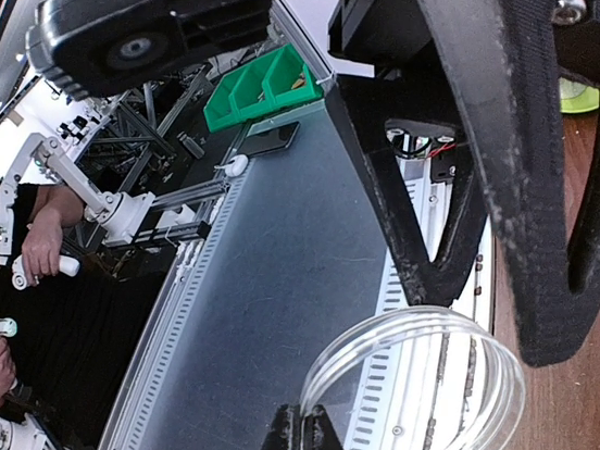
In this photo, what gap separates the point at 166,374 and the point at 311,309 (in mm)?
272

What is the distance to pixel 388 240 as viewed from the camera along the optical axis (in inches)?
4.15

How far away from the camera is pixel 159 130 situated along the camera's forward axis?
11.493ft

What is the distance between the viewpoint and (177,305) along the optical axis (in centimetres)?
61.6

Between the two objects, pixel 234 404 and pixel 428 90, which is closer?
pixel 428 90

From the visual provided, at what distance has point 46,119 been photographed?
273.0 cm

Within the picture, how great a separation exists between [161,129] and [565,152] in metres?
3.700

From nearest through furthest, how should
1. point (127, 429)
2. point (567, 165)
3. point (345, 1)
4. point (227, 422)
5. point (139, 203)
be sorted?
point (345, 1) < point (567, 165) < point (227, 422) < point (127, 429) < point (139, 203)

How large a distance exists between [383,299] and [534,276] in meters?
0.365

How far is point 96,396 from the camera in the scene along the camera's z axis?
665mm

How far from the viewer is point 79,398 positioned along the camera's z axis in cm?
67.9

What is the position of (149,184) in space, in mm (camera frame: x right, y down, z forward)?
(-1489, -402, 3433)

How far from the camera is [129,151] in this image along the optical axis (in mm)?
3358

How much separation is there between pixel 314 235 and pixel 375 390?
9.69 inches

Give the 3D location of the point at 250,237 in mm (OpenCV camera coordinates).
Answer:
(-83, 21, 613)

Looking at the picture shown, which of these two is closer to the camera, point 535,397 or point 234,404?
point 535,397

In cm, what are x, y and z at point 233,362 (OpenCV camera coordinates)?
(-9.0, 18.6, 47.0)

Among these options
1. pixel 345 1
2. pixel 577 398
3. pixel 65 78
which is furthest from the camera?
pixel 577 398

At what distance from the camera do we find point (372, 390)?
34.6 cm

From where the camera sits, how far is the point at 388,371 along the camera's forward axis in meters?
0.349

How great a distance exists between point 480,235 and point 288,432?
3.17 inches

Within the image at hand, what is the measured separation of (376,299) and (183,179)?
289.4 cm

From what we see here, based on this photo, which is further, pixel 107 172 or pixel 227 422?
pixel 107 172
